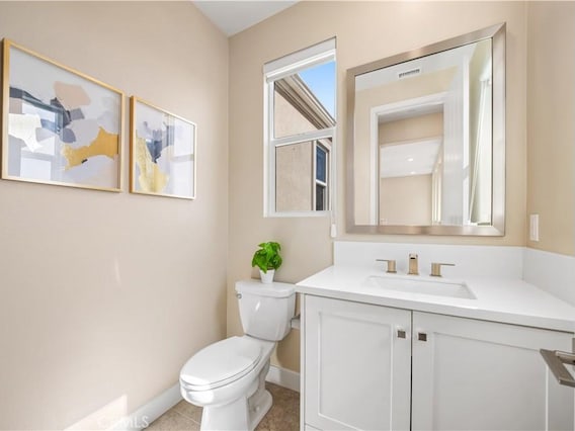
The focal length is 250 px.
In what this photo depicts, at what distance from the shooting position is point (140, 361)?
145 centimetres

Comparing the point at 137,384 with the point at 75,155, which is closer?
the point at 75,155

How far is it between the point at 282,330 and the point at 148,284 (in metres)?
0.86

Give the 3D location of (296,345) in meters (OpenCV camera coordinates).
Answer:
(0.06, 0.92, 1.76)

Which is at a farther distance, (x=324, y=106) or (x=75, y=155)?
(x=324, y=106)

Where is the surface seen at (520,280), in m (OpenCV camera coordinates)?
(1.09, 0.31, 1.15)

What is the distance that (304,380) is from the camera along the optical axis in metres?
1.12

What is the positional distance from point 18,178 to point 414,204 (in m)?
1.83

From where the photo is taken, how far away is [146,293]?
4.87ft

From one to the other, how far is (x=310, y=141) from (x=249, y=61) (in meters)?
0.86

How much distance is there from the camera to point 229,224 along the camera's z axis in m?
2.08

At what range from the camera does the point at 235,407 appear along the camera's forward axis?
1.32 m

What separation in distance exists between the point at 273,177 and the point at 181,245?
0.83 metres

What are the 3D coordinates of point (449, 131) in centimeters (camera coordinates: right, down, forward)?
(88, -46, 133)

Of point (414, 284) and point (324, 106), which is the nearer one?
point (414, 284)

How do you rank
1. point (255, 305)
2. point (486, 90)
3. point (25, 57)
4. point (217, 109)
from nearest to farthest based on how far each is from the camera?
point (25, 57) → point (486, 90) → point (255, 305) → point (217, 109)

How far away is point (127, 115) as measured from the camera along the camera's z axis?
4.55 feet

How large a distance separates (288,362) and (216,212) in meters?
1.23

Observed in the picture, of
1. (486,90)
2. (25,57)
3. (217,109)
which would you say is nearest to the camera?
(25,57)

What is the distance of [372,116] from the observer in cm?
153

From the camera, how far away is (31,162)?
1.04 meters

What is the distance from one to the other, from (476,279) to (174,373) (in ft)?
6.09

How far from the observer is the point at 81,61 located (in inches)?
47.3
